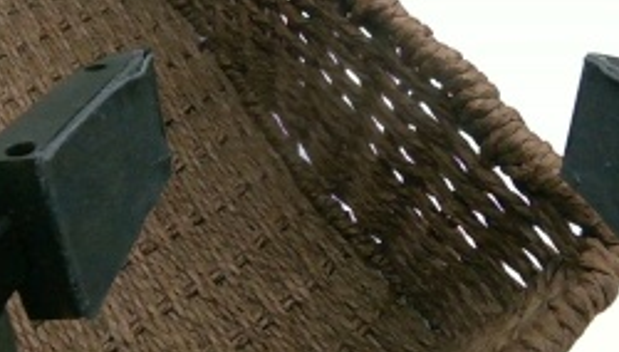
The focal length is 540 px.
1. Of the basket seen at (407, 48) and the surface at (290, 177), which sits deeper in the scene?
The surface at (290, 177)
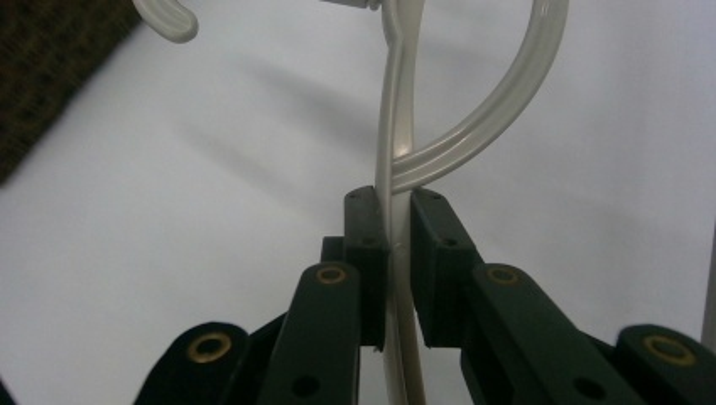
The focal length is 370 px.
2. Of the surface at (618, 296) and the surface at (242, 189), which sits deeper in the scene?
The surface at (242, 189)
